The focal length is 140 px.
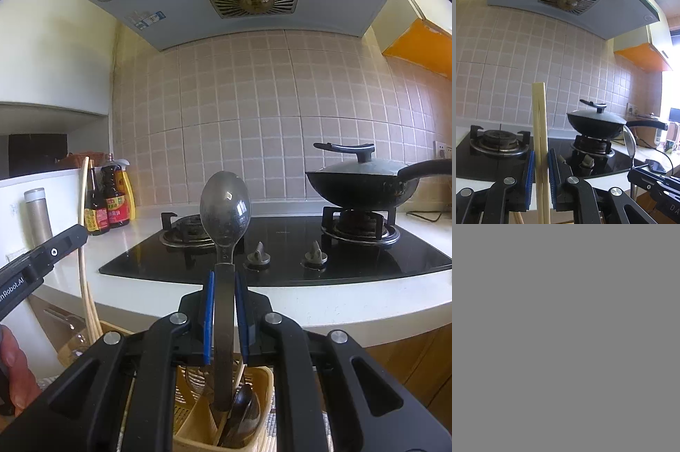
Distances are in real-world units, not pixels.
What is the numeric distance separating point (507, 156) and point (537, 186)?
0.321 meters

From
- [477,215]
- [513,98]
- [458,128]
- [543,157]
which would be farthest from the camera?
[513,98]

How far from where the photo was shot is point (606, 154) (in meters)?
0.577

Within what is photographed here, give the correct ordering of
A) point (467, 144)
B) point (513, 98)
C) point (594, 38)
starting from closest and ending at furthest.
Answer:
point (467, 144) → point (513, 98) → point (594, 38)

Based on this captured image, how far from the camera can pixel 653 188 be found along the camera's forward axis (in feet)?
0.438

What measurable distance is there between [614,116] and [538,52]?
54.5 cm

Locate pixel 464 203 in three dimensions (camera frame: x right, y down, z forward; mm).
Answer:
(-51, 48, 45)

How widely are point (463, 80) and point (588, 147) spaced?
723 mm

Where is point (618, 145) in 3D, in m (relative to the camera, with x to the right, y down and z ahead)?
(0.345, 0.214, 0.879)

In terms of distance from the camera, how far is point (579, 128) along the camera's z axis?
0.592m

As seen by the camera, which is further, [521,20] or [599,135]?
[521,20]

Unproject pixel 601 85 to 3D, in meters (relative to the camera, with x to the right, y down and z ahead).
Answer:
(0.247, -0.192, 0.992)

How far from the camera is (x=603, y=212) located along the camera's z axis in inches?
2.57

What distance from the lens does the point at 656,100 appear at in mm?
1188

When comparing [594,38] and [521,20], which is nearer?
[521,20]

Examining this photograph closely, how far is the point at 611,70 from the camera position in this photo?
3.387 ft

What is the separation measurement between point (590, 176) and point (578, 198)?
32.8 cm

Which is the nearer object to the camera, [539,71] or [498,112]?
[498,112]

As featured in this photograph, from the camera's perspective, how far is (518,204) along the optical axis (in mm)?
59

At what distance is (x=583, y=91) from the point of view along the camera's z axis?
3.038ft

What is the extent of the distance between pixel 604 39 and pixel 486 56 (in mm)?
862

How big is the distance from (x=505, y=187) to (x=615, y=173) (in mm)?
427

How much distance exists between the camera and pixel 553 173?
0.289 ft
